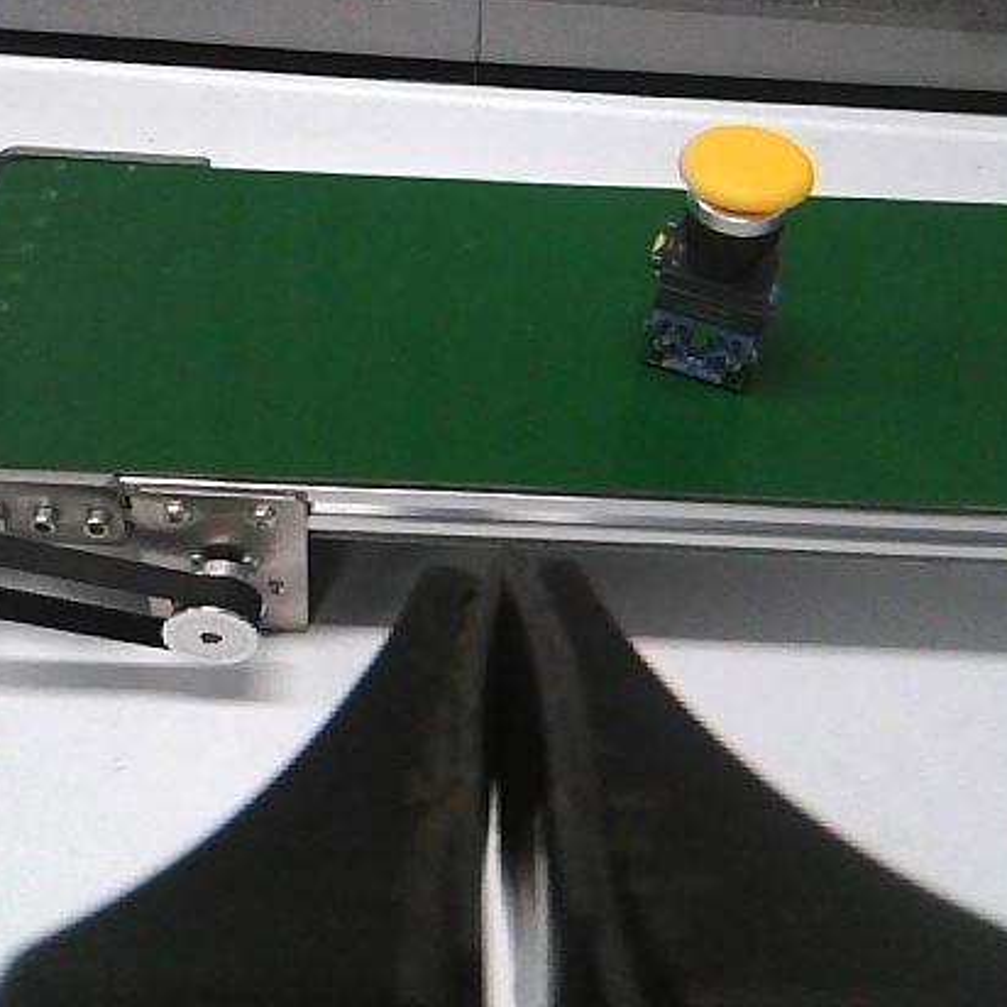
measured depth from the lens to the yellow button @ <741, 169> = 13.1 inches.
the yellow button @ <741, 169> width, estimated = 1.4 inches.
